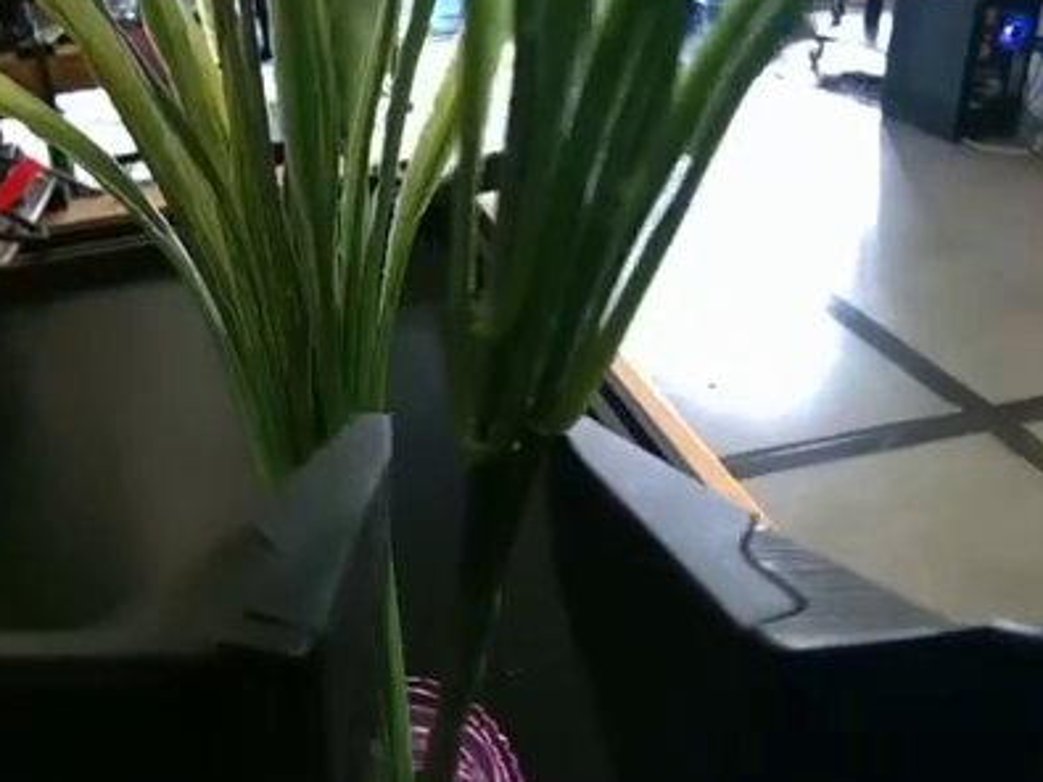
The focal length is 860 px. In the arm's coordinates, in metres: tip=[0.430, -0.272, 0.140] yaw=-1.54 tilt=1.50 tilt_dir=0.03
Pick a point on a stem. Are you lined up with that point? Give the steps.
Stem: pixel (503, 479)
Going straight down, the gripper lands at: (487, 456)
Error right in the image ≈ 0.002 m
Error up in the image ≈ -0.008 m
Image right, in the arm's axes = (cos(yaw), sin(yaw)) = (cos(-1.54), sin(-1.54)) = (0.031, -1.000)
Image up, in the arm's axes = (-sin(yaw), cos(yaw)) = (1.000, 0.031)
Move = error right × image right + error up × image up = 0.002 × (0.031, -1.000) + (-0.008) × (1.000, 0.031) = (-0.008, -0.002) m
Goal = tip + move = (0.430, -0.272) + (-0.008, -0.002) = (0.422, -0.274) m
Length of the move = √((-0.008)² + (-0.002)²) = 0.008 m
Lined up (within 0.02 m)? 0.008 < 0.02, so yes
